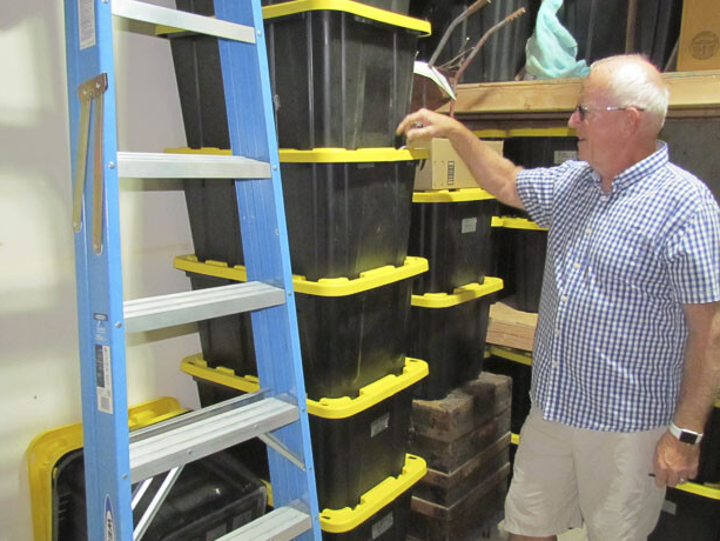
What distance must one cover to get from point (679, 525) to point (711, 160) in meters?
1.45

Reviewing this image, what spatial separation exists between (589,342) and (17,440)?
1468 millimetres

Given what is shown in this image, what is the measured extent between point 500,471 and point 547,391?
81 cm

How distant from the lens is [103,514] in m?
1.03

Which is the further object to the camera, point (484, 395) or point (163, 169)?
point (484, 395)

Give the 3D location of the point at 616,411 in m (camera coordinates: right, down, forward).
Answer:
(0.62, 0.34, 1.36)

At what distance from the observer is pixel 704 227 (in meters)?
1.23

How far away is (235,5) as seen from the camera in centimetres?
121

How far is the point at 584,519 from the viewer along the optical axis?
5.01 feet

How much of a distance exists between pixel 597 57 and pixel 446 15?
58cm

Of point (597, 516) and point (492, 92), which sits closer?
point (597, 516)

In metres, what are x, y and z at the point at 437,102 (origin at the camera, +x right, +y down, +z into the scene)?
(0.28, -0.59, 2.07)

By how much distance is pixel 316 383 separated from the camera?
1502 millimetres

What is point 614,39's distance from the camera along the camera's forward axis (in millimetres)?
2099

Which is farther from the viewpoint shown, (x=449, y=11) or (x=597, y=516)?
(x=449, y=11)

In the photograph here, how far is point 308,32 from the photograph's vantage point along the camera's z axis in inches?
53.3

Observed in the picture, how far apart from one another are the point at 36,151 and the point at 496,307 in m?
1.67

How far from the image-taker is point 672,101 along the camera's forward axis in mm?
1761

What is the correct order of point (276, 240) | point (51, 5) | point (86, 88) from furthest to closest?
point (51, 5) > point (276, 240) > point (86, 88)

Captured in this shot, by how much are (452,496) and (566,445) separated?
574 mm

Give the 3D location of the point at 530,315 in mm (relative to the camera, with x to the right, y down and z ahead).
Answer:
(670, 178, 2258)

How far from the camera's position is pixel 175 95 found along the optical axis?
1.79 metres

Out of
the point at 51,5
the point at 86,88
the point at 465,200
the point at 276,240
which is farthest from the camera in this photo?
the point at 465,200
